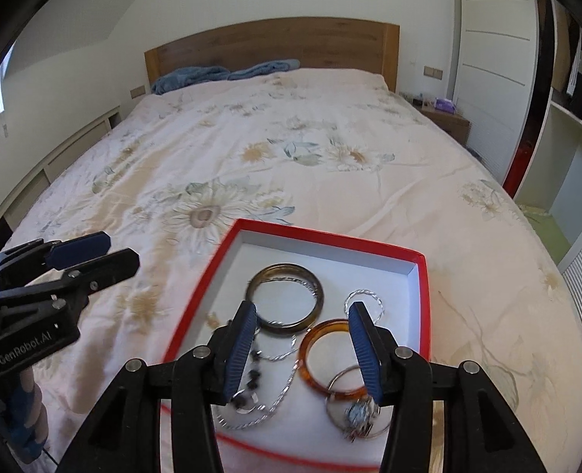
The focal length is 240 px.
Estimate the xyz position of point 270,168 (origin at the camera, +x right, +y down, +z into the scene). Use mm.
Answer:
(-36, -120, 407)

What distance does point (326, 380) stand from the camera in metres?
0.172

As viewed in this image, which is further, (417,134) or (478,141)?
(478,141)

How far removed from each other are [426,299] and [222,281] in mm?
202

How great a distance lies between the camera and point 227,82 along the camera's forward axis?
1079mm

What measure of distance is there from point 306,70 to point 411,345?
1.345 m

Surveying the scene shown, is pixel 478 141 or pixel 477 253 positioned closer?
pixel 477 253

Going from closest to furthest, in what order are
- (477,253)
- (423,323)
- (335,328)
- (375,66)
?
(423,323) < (335,328) < (477,253) < (375,66)

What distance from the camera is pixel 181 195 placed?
0.368 metres

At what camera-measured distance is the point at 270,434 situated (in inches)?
5.52

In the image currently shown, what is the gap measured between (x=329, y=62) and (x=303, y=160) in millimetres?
1365

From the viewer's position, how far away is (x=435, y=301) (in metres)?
0.203

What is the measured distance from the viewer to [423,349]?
157 mm

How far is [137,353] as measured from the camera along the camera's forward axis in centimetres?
19.2

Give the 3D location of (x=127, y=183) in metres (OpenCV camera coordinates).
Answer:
(-0.347, -0.116, 0.406)

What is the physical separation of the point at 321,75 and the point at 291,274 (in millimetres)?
1217

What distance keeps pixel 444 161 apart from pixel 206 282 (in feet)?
1.645

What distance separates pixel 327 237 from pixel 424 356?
0.482 ft

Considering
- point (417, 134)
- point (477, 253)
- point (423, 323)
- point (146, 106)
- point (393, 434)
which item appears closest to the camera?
point (393, 434)

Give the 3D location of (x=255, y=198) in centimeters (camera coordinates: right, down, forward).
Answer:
(-5.2, -5.6, 34.1)

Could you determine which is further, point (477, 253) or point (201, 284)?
point (477, 253)

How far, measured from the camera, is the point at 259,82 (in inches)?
39.98

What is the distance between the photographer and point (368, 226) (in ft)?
0.927
